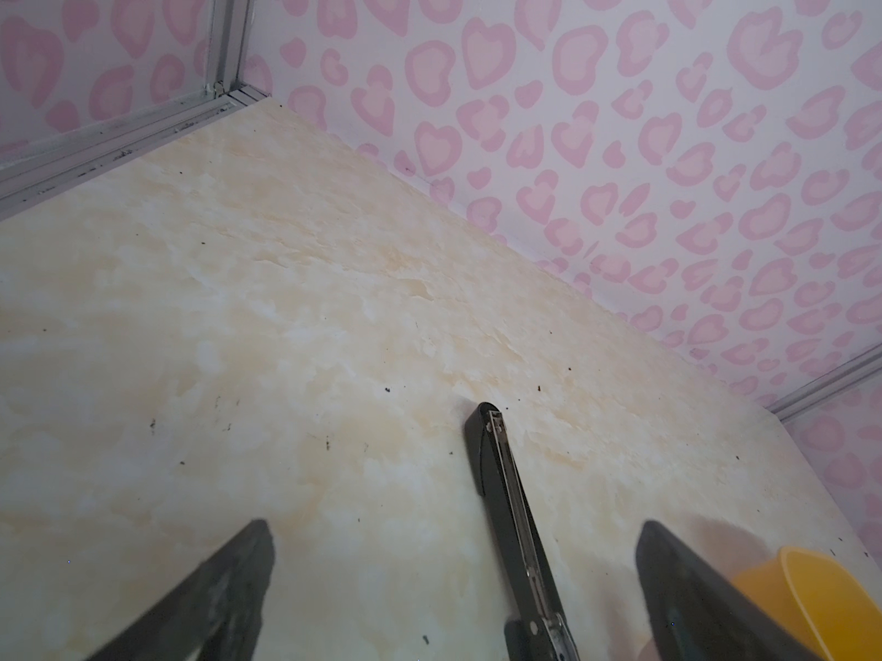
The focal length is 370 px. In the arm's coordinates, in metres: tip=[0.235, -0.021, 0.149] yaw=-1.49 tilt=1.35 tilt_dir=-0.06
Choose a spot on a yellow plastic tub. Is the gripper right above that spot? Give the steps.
Yellow plastic tub: pixel (793, 597)
Spot straight below the gripper: (292, 653)
Gap right in the picture ≈ 0.371 m
Gap up in the picture ≈ 0.049 m
Picture right, in the arm's axes = (cos(yaw), sin(yaw)) = (cos(-1.49), sin(-1.49)) = (0.081, -0.997)
Picture up, in the arm's axes = (-sin(yaw), cos(yaw)) = (0.997, 0.081)
Move = gap right × picture right + gap up × picture up = 0.371 × (0.081, -0.997) + 0.049 × (0.997, 0.081) = (0.079, -0.366) m
Target = tip + move = (0.235, -0.021) + (0.079, -0.366) = (0.314, -0.387) m
Length of the move = √(0.079² + (-0.366)²) = 0.374 m
Lined up (within 0.02 m)? 0.374 ≥ 0.02, so no
